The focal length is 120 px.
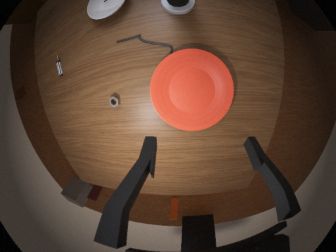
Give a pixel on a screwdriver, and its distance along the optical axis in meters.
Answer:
(59, 67), 0.287 meters

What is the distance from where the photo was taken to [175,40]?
26.1 cm

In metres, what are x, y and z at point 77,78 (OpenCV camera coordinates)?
(-0.327, -0.172, 0.323)

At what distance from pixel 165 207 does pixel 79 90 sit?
268.8 cm

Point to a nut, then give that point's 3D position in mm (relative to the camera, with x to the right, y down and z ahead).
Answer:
[113, 102], at (-176, -75, 352)

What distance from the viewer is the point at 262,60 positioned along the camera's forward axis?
247 millimetres

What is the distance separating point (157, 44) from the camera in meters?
0.27

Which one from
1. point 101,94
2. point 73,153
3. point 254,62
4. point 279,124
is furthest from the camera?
point 279,124

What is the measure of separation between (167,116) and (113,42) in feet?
0.92

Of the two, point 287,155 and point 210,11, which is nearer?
point 210,11

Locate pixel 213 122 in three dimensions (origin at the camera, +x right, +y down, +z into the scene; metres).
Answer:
(0.133, -0.011, 0.336)

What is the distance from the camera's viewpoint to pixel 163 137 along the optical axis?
1.318ft

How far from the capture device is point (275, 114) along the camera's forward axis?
0.32 metres

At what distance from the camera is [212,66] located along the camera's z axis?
0.899 ft

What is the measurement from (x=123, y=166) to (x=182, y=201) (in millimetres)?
2061

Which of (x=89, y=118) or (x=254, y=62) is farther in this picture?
(x=89, y=118)

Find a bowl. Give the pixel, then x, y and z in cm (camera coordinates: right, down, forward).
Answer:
(104, 8), at (-19.8, -36.6, 20.6)

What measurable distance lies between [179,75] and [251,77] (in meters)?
0.22

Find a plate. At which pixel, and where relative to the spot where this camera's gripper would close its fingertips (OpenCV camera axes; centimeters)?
[192,89], offset (3.0, -11.6, 20.8)

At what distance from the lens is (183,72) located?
0.30m

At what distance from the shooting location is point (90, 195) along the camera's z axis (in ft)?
6.00
